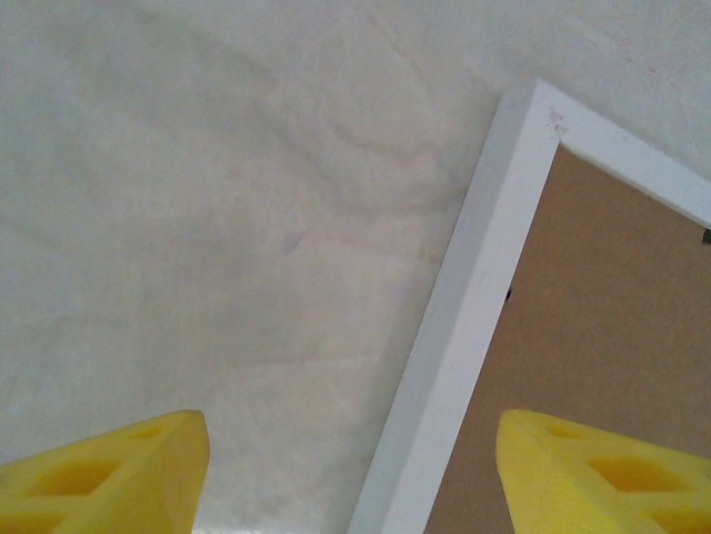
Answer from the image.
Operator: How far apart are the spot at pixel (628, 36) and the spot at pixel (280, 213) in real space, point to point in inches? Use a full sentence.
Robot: As the crow flies, the spot at pixel (628, 36) to the spot at pixel (280, 213) is 7.6 inches.
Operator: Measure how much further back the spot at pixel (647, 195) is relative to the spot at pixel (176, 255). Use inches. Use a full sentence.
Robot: Compared with the spot at pixel (176, 255), the spot at pixel (647, 195) is farther from the lens by 1.6 inches.
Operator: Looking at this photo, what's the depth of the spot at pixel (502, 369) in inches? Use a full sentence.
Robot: The z-distance from the camera to the spot at pixel (502, 369) is 7.2 inches.
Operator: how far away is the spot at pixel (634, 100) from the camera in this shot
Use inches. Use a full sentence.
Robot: From where the picture was taken, the spot at pixel (634, 100) is about 8.5 inches away.
